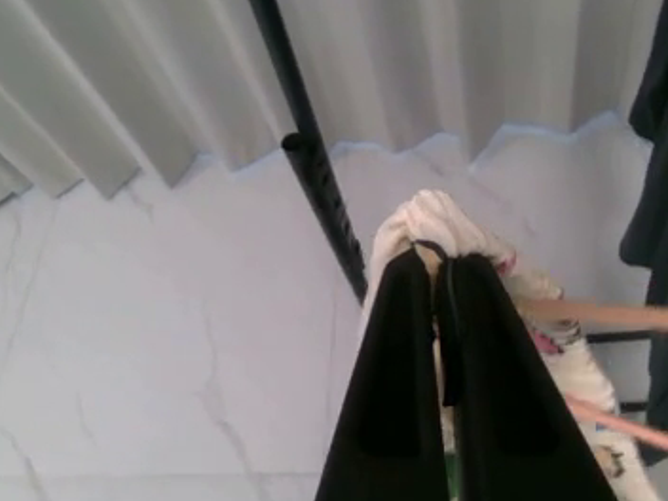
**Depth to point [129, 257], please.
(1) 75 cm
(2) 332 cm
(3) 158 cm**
3

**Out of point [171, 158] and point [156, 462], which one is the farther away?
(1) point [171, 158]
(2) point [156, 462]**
1

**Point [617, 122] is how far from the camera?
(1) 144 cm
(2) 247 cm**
1

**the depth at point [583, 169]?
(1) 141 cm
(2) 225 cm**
1

